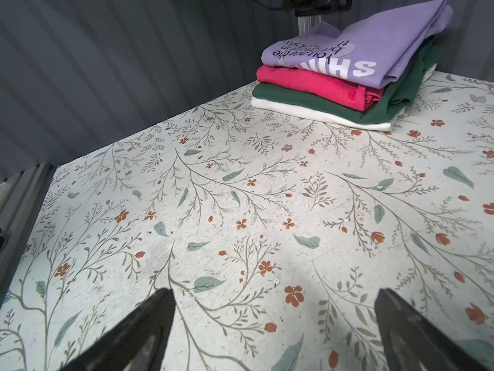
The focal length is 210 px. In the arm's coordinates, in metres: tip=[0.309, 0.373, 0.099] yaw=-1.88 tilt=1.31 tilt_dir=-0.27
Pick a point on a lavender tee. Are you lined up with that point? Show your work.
Lavender tee: pixel (365, 54)
Where the gripper would land, going straight down: (292, 348)
Error right in the image ≈ 0.133 m
Error up in the image ≈ 0.289 m
Image right, in the arm's axes = (cos(yaw), sin(yaw)) = (cos(-1.88), sin(-1.88)) = (-0.304, -0.953)
Image up, in the arm's axes = (-sin(yaw), cos(yaw)) = (0.953, -0.304)
Move = error right · image right + error up · image up = 0.133 · (-0.304, -0.953) + 0.289 · (0.953, -0.304) = (0.235, -0.215) m
Goal = tip + move = (0.309, 0.373) + (0.235, -0.215) = (0.544, 0.158) m
Length of the move = √(0.235² + (-0.215)²) = 0.319 m
Lined up (within 0.02 m)? 0.319 ≥ 0.02, so no
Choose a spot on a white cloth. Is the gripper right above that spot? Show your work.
White cloth: pixel (287, 108)
Where the gripper would land, going straight down: (292, 348)
Error right in the image ≈ 0.016 m (measured in the arm's xy plane; from this camera angle, the point appears left of the landing spot)
Error up in the image ≈ 0.323 m
Image right, in the arm's axes = (cos(yaw), sin(yaw)) = (cos(-1.88), sin(-1.88)) = (-0.304, -0.953)
Image up, in the arm's axes = (-sin(yaw), cos(yaw)) = (0.953, -0.304)
Move = error right · image right + error up · image up = 0.016 · (-0.304, -0.953) + 0.323 · (0.953, -0.304) = (0.303, -0.113) m
Goal = tip + move = (0.309, 0.373) + (0.303, -0.113) = (0.612, 0.260) m
Length of the move = √(0.303² + (-0.113)²) = 0.323 m
Lined up (within 0.02 m)? 0.323 ≥ 0.02, so no
